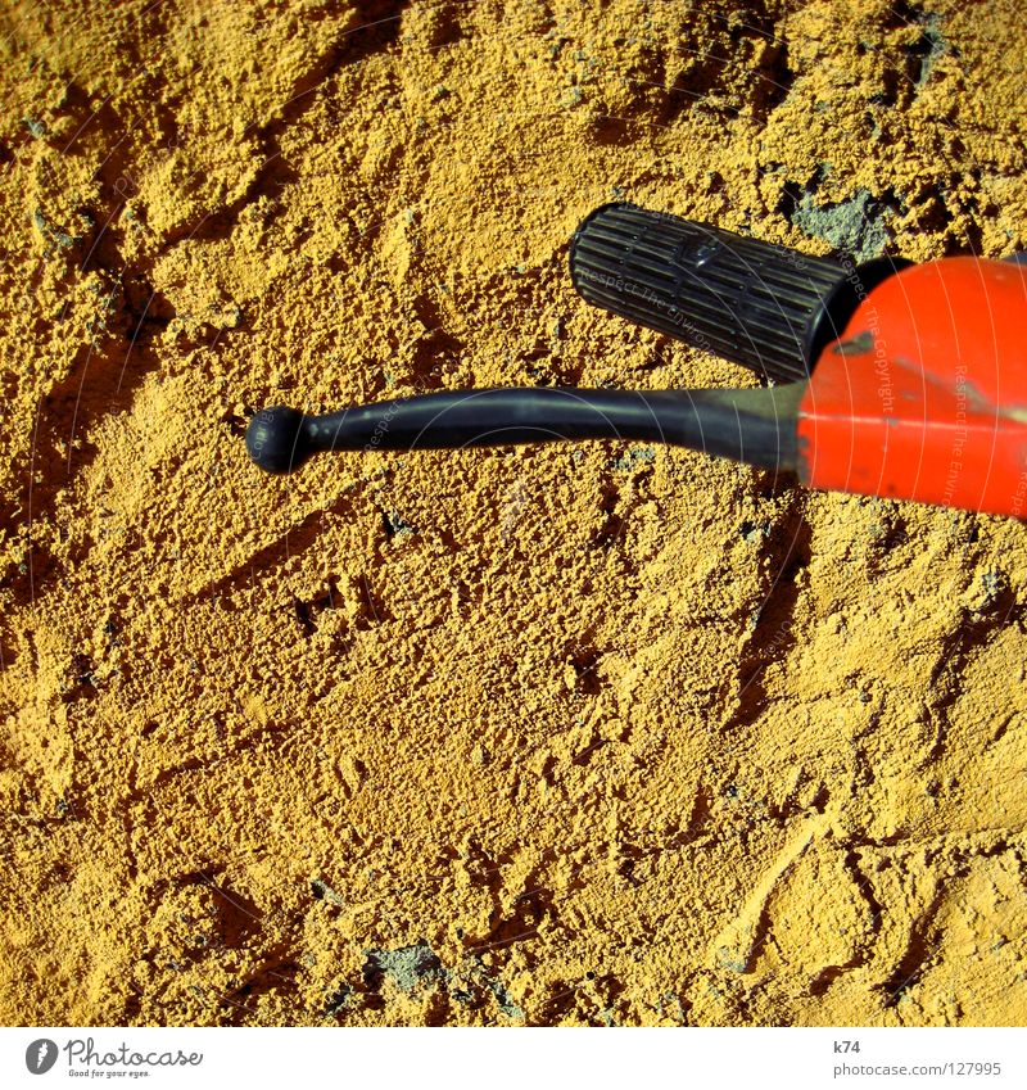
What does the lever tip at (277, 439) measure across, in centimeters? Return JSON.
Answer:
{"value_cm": 1.8}
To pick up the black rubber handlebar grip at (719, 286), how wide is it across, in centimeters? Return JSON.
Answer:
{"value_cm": 3.4}
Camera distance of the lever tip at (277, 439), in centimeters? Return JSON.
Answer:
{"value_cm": 41.2}
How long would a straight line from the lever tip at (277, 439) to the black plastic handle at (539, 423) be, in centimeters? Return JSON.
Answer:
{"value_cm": 7.2}
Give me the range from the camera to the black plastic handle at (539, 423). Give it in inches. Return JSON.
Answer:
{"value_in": 16.2}
